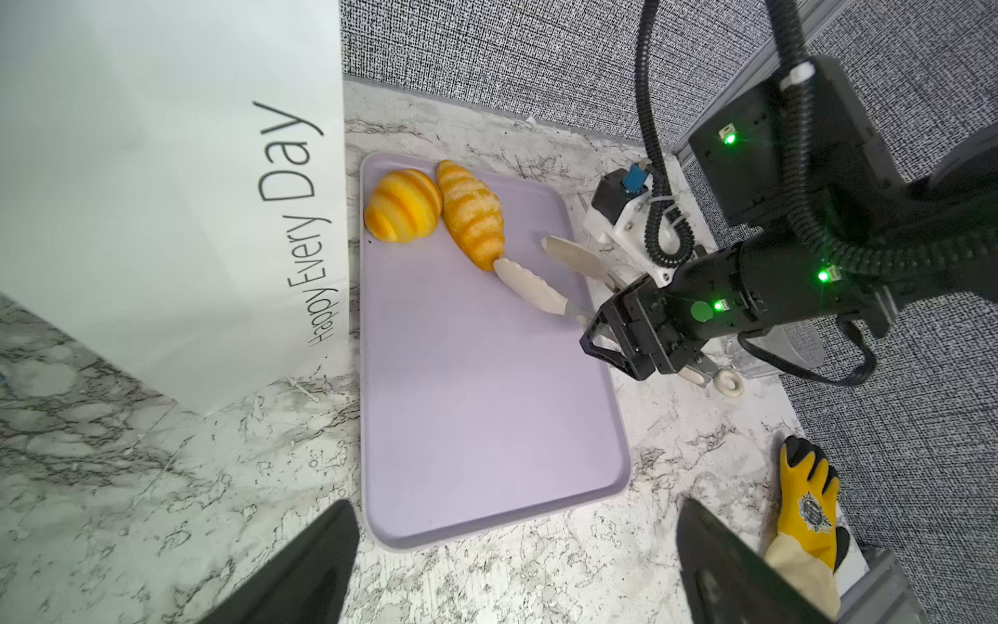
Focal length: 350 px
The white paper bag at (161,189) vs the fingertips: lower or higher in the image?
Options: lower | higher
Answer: higher
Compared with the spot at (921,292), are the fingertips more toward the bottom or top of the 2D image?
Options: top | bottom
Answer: bottom
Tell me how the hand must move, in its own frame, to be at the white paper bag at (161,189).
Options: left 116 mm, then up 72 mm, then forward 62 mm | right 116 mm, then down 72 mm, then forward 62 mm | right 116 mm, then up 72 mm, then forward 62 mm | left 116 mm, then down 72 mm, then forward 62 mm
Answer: left 116 mm, then up 72 mm, then forward 62 mm
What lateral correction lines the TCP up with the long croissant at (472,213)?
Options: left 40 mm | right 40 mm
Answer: left 40 mm
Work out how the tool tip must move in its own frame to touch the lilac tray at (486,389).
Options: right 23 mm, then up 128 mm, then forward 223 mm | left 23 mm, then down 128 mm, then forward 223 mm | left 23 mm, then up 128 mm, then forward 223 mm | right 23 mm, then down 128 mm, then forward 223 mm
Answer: left 23 mm, then down 128 mm, then forward 223 mm
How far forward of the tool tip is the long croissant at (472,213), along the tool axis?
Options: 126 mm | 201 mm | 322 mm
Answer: 322 mm
